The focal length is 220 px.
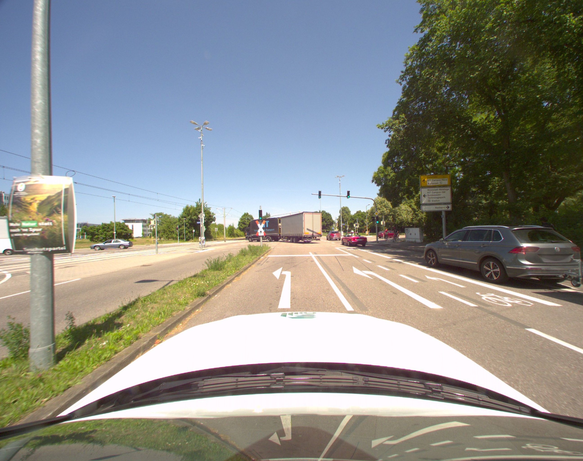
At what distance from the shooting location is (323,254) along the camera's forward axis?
13959 millimetres

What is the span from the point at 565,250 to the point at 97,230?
68684 millimetres

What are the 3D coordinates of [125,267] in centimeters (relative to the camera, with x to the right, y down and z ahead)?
(-828, 185, 1063)

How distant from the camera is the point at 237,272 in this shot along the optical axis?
7.63 m

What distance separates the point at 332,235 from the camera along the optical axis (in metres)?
34.6

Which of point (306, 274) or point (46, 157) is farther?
point (306, 274)

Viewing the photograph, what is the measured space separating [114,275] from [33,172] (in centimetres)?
780

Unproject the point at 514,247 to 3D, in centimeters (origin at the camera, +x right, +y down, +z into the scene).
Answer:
(571, 46, 570)

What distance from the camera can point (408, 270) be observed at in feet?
26.5

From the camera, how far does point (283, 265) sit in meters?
9.61

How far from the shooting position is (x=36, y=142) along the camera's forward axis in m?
2.35

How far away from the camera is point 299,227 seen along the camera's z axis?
88.5 feet

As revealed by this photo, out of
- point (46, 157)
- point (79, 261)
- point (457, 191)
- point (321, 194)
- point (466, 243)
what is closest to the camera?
point (46, 157)

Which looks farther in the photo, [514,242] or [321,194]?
[321,194]

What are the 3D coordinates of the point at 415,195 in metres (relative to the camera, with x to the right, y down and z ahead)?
(13.92, -3.90, 25.42)

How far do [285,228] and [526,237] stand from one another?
26.5m

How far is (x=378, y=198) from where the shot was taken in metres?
64.0

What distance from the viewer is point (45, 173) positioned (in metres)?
2.42

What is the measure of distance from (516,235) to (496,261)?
80cm

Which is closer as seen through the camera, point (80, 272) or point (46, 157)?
point (46, 157)

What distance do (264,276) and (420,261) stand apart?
7733mm

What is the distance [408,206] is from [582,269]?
65332mm

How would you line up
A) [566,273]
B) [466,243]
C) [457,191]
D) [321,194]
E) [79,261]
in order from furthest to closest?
[321,194], [457,191], [79,261], [466,243], [566,273]
